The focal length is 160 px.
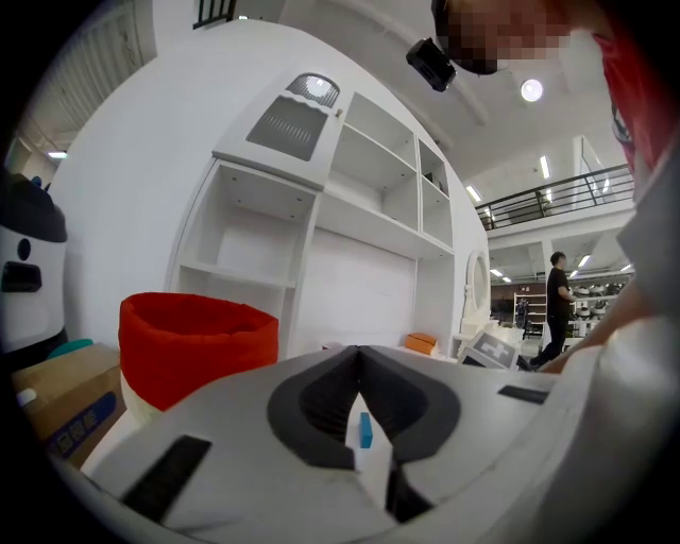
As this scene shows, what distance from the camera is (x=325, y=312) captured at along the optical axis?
61.9cm

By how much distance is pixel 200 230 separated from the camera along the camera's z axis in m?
0.285

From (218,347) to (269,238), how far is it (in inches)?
19.92

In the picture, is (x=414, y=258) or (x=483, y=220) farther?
(x=483, y=220)

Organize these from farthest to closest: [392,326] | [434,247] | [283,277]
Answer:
[392,326], [434,247], [283,277]

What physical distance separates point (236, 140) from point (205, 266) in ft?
0.990

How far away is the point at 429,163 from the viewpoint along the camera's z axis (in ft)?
2.659

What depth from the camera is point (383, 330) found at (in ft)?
2.436

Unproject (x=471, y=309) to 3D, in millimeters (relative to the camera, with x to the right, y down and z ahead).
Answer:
(1128, 371, 1229)

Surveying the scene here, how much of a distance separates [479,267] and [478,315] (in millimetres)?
529

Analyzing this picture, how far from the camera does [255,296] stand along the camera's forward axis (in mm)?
494

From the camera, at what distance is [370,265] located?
0.743m

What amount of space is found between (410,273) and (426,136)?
1530 millimetres

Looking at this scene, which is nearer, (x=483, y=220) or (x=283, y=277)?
(x=283, y=277)

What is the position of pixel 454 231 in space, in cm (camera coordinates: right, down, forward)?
(55.4, -19.8, 73.2)

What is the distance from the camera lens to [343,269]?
2.215 feet

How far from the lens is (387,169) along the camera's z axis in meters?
0.636
